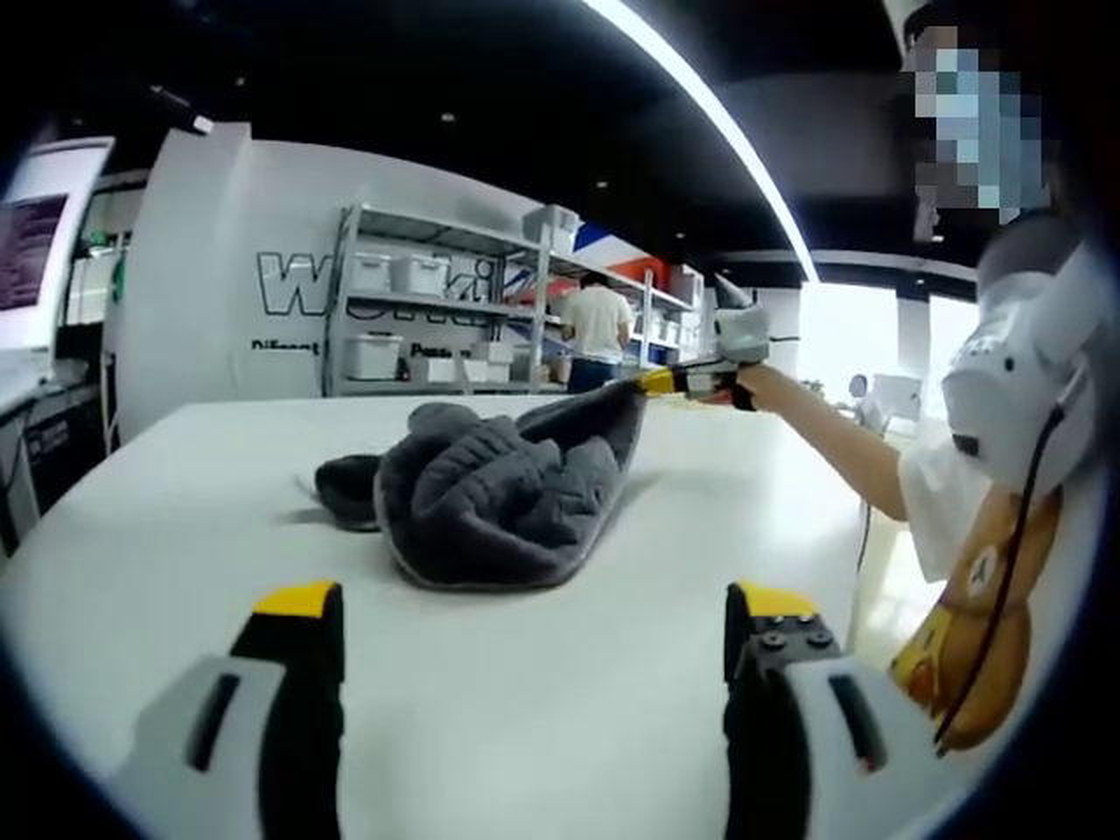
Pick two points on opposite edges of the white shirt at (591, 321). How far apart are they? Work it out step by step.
Real size ≈ 42.0 cm
Opposite edges: (564, 317), (621, 327)
Size in the image = √((621 − 564)² + (327 − 317)²) = 58 px
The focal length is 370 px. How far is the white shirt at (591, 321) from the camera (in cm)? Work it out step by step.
Distance from the camera = focal length × real size ÷ size in the image = 370 × 42.0 ÷ 58 = 267.9 cm
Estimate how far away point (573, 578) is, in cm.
23.6
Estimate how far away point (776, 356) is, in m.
5.189
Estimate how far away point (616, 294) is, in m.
2.579
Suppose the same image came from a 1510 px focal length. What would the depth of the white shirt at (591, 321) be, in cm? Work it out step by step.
Distance from the camera = focal length × real size ÷ size in the image = 1510 × 42.0 ÷ 58 = 1093.4 cm
